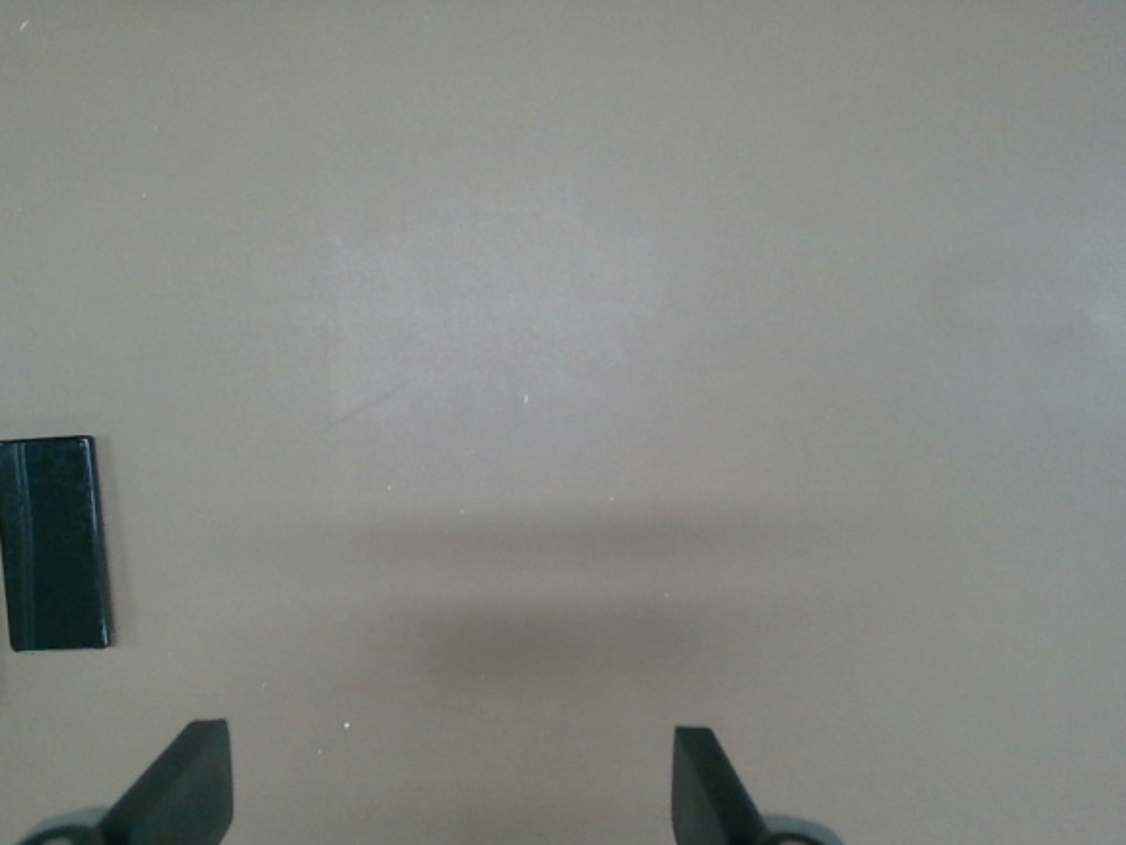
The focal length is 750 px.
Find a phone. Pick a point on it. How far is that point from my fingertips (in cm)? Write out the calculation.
Where the fingertips would meet: pixel (460, 743), depth ~ 16.4 cm
Phone: pixel (51, 540), depth ~ 55.1 cm
Forward = object depth - fingertip depth = 55.1 - 16.4 = 38.7 cm
Right of the fingertips ~ -32.8 cm
Down from the fingertips ~ -0.7 cm
Distance = sqrt(forward**2 + right**2 + down**2) = sqrt(38.7**2 + (-32.8)**2 + (-0.7)**2) = 50.7 cm
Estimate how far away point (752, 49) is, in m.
0.522
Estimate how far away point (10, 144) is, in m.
0.529
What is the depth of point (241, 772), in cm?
57.0
